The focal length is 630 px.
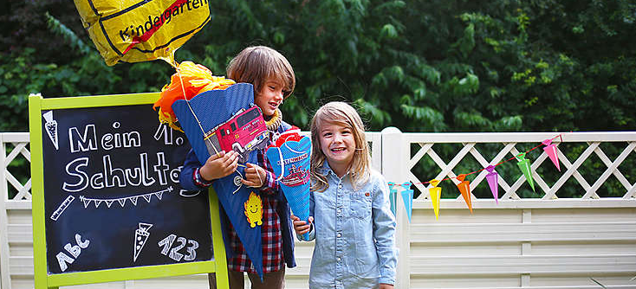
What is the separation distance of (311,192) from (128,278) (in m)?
0.73

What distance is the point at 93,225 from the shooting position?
2138 mm

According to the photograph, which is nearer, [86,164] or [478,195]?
[86,164]

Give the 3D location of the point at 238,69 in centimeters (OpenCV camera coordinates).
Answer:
(-28, -27, 224)

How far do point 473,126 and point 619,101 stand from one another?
4.54ft

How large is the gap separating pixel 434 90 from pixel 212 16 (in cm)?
202

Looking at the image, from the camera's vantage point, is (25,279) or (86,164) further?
(25,279)

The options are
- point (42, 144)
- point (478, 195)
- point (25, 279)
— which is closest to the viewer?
point (42, 144)

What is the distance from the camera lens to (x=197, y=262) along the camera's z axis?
219 centimetres

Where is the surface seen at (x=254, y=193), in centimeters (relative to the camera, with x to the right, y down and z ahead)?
(-22, 17, 213)

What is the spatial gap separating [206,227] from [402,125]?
134 inches

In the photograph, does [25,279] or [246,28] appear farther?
[246,28]

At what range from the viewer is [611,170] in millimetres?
3184

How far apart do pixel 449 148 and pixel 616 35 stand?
1962 mm

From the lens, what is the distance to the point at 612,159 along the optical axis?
5416mm

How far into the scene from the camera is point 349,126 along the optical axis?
2.30m

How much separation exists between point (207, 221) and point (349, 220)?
53 cm

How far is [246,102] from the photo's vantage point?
2.06m

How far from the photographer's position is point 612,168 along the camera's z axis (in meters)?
3.17

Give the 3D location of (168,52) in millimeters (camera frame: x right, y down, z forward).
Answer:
(-504, -311, 2130)

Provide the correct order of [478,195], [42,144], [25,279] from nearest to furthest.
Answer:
[42,144]
[25,279]
[478,195]

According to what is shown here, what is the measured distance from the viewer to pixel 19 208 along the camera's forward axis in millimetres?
3099

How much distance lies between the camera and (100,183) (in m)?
2.16
